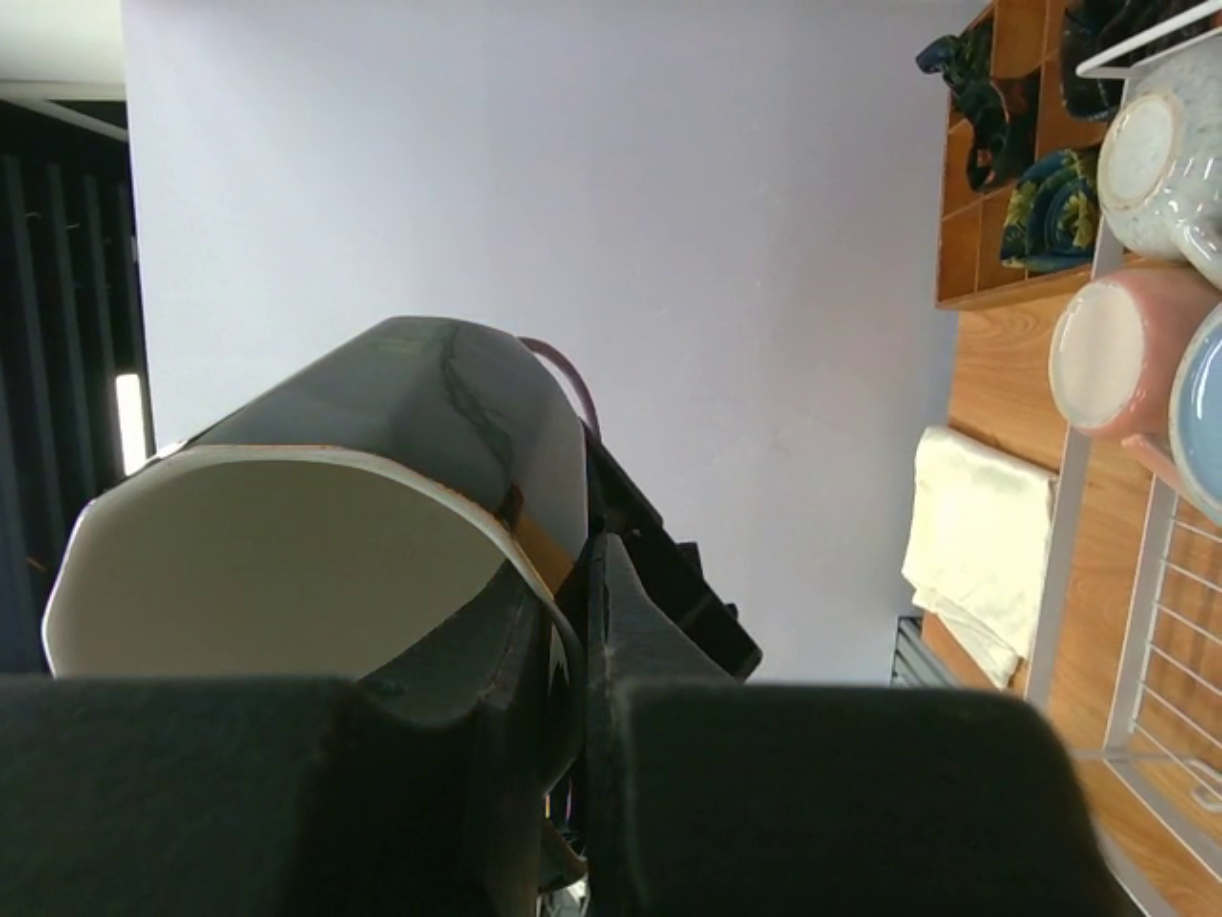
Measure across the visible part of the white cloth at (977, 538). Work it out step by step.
Actual size ≈ 20.3 cm
Edge pixels: (966, 648), (988, 447)
Size in the image = √((988 - 966)² + (648 - 447)²) = 202 px
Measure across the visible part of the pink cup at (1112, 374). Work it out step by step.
Actual size ≈ 8.1 cm
Edge pixels: (1089, 434), (1156, 268)
Size in the image = √((1156 - 1089)² + (434 - 268)²) = 179 px
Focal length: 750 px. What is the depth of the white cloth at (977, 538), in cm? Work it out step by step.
Distance from the camera = focal length · actual size / size in the image = 750 · 20.3 / 202 = 75.4 cm
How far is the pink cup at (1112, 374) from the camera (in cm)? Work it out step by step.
Distance from the camera = focal length · actual size / size in the image = 750 · 8.1 / 179 = 33.9 cm
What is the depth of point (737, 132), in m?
0.817
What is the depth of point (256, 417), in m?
0.114
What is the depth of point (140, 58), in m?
0.816
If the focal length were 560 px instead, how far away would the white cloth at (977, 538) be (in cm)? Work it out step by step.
Distance from the camera = focal length · actual size / size in the image = 560 · 20.3 / 202 = 56.3 cm
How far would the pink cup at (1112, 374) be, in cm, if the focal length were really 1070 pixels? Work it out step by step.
Distance from the camera = focal length · actual size / size in the image = 1070 · 8.1 / 179 = 48.4 cm
